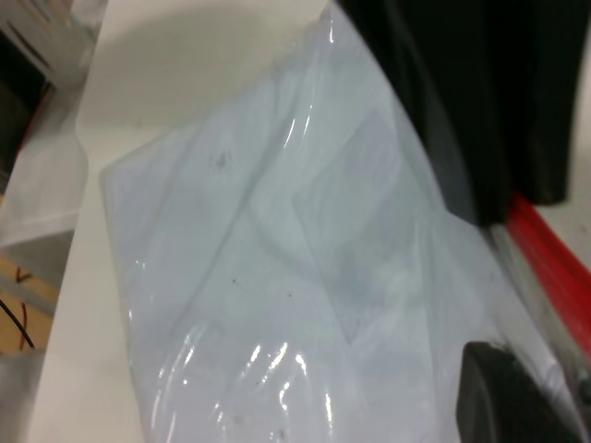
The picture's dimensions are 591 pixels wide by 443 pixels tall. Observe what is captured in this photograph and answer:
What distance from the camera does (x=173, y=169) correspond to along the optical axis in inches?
14.00

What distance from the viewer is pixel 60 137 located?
3.255 ft

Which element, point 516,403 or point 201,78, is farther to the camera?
point 201,78

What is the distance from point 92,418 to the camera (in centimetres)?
28.6

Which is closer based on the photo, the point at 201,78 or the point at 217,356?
the point at 217,356

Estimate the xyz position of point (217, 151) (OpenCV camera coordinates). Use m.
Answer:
(-0.044, -0.046, 0.343)

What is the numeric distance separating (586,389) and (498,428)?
1.15 inches

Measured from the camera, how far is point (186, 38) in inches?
16.86

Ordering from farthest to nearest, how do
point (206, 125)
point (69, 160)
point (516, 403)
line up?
point (69, 160)
point (206, 125)
point (516, 403)

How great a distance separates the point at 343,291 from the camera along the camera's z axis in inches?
9.02

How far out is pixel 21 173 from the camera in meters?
0.99

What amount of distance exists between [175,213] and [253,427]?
14.4 centimetres

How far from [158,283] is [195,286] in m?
0.03

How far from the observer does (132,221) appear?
34.5 cm

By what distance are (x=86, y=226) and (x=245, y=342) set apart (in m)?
0.17

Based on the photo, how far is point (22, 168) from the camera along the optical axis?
100.0 centimetres

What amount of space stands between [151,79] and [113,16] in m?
0.11

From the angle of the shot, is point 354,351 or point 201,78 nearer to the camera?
point 354,351

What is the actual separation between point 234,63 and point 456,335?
0.855 ft

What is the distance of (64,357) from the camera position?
1.034 ft

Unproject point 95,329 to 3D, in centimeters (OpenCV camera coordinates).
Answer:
(-10.9, 5.8, 31.6)

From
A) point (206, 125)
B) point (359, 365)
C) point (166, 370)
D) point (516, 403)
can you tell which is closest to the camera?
point (516, 403)

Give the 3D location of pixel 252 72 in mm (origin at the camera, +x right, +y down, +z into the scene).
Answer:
(-25, -102, 374)
